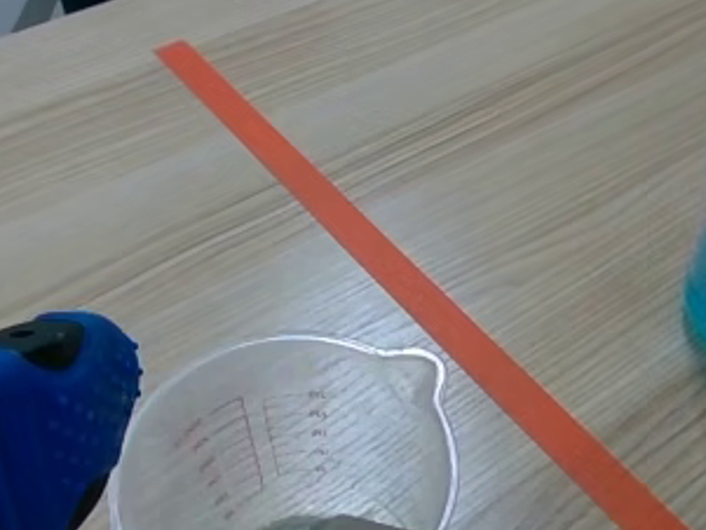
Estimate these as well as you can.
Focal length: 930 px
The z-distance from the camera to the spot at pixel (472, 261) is 42.2 cm.
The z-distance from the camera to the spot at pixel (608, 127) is 48.8 cm.
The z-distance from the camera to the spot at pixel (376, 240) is 43.1 cm.
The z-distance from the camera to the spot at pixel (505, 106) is 50.2 cm.
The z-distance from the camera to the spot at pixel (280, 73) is 52.8 cm.
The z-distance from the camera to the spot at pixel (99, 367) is 10.5 cm.
